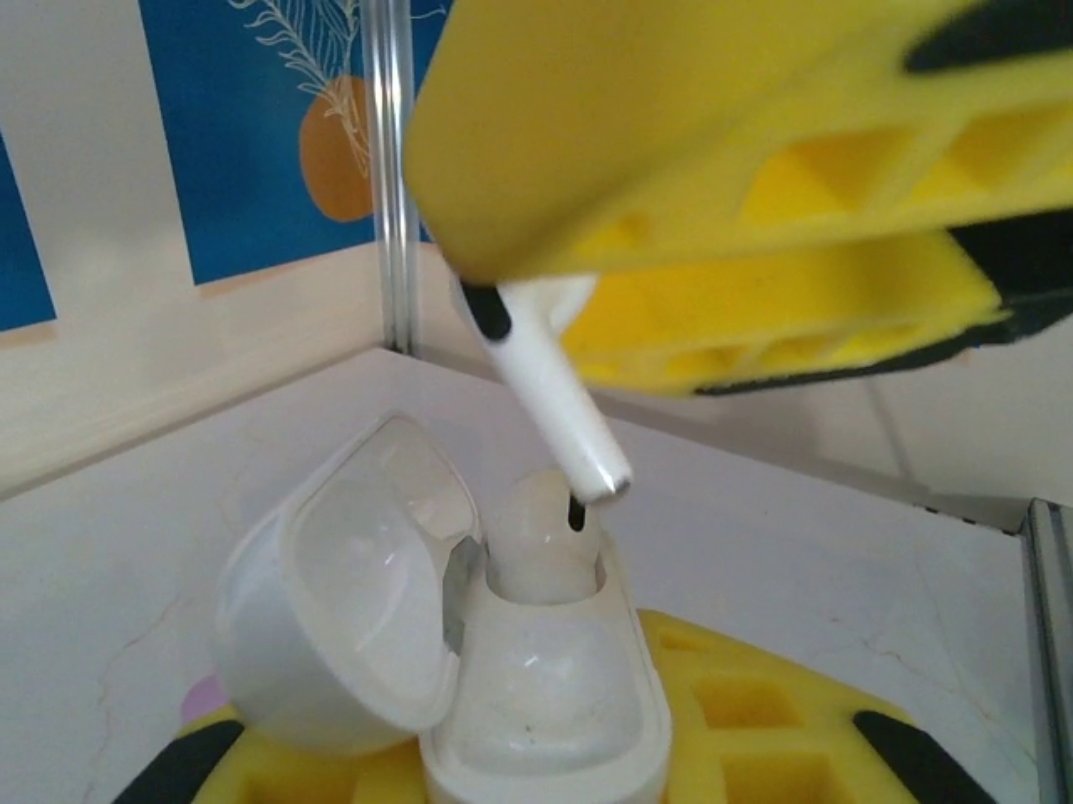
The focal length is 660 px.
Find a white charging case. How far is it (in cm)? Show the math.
Location: (362, 637)
Opposite edges: (246, 539), (668, 711)
Size in pixels = sqrt((668 - 246)**2 + (711 - 539)**2) = 456 px
True size ~ 3.8 cm
Distance from the camera = focal length * true size / size in pixels = 660 * 3.8 / 456 = 5.5 cm
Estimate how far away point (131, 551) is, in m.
0.48
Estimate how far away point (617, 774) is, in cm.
5.1
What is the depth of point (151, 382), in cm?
63.3
